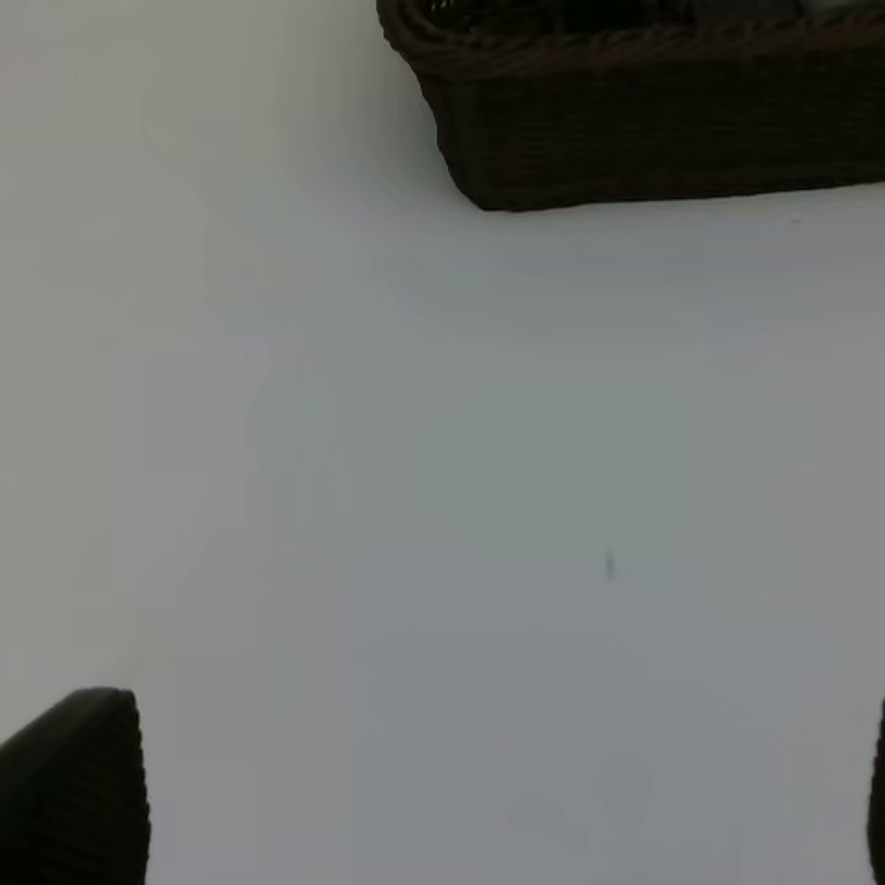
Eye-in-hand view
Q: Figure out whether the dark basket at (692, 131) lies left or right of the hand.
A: Right.
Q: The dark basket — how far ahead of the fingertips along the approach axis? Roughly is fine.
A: 394 mm.
